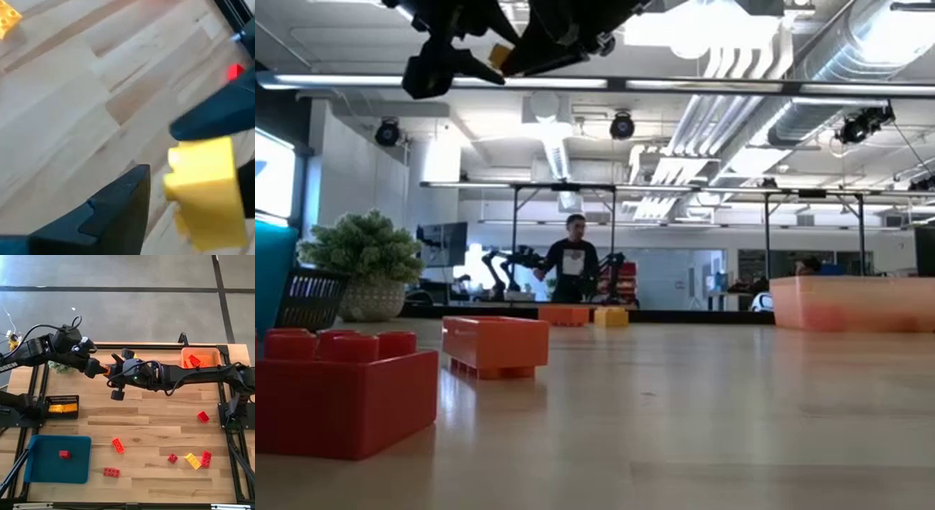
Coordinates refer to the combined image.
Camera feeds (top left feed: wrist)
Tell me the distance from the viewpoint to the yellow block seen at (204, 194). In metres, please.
0.088 metres
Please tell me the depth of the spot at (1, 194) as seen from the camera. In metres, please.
0.334 metres
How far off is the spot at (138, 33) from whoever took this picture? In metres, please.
0.478 metres
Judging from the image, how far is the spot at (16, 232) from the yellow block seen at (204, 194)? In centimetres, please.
29.3 centimetres
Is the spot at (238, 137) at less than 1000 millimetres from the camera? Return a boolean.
true
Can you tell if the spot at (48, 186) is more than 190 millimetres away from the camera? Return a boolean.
true
